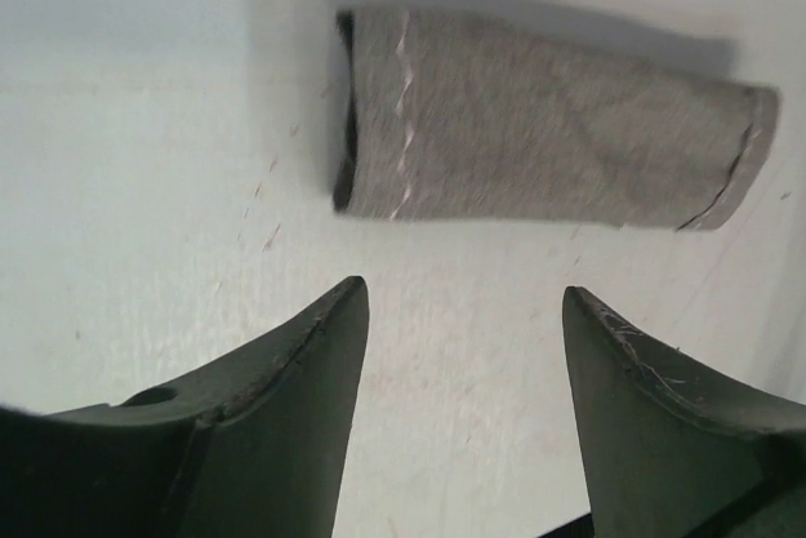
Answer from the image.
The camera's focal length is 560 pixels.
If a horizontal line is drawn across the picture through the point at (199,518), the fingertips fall above it.
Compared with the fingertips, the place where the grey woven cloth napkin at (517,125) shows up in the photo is higher.
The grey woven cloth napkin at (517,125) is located 110 millimetres from the end effector's fingertips.
